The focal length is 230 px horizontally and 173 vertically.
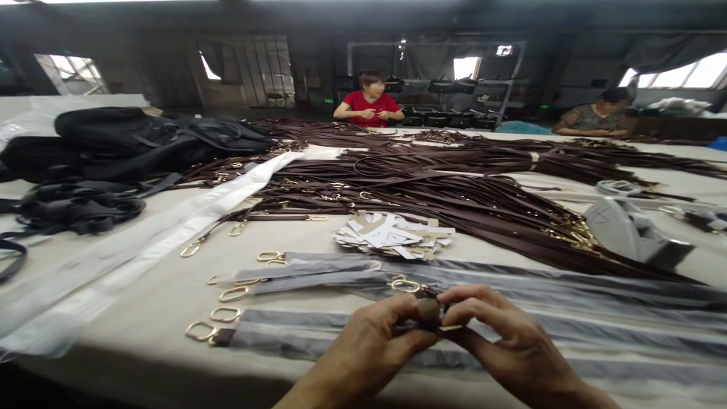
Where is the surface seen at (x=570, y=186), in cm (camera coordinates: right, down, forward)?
(75.0, -8.7, 81.9)

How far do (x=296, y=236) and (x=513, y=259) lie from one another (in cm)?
46.4

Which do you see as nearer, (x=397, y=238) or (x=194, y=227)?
(x=397, y=238)

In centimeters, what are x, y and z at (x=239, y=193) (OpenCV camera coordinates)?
(-36.8, -4.7, 71.1)

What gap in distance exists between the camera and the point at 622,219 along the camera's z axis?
52.0 cm

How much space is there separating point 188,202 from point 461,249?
723 millimetres

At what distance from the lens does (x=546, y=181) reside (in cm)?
85.0

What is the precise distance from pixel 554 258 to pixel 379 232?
35.8 cm

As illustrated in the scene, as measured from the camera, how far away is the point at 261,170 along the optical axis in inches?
32.15

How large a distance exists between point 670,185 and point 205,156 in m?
1.80

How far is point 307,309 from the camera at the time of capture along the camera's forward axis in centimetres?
41.8

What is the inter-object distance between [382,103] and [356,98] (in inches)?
9.30

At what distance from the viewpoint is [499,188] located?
0.69 meters

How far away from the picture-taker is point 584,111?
167.8cm

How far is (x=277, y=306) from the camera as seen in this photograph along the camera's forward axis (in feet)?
1.40

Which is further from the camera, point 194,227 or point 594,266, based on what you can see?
point 194,227

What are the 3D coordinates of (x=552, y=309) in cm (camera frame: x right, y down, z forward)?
(29.5, 21.2, 40.2)

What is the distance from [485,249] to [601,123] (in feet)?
7.42

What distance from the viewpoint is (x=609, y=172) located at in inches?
33.77

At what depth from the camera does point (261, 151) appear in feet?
3.29
